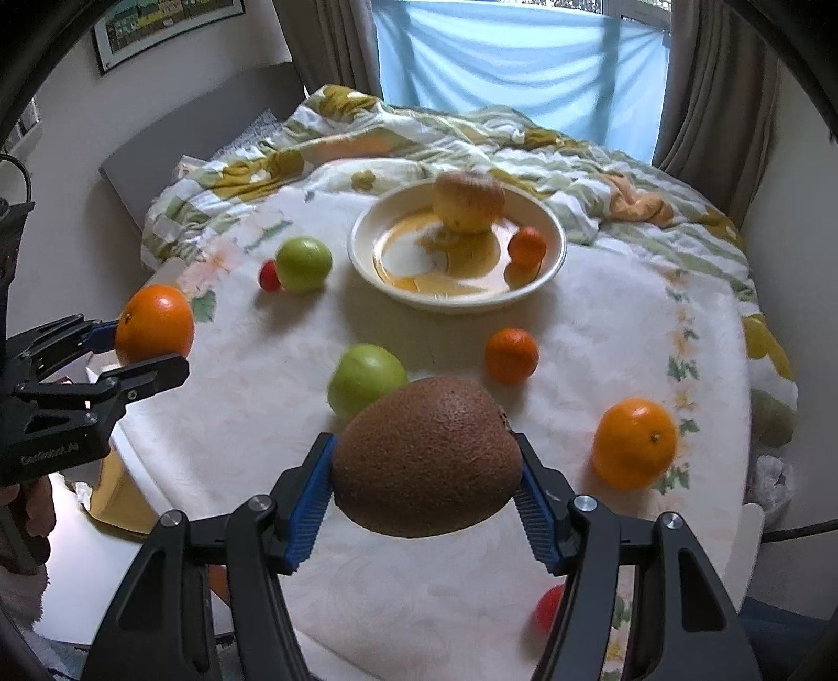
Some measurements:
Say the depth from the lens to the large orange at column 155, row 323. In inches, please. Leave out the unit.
4.9
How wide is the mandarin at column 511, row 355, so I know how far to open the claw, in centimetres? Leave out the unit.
3.7
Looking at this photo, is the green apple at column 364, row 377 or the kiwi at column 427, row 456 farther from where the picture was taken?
green apple
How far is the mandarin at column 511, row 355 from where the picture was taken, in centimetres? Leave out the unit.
20.4
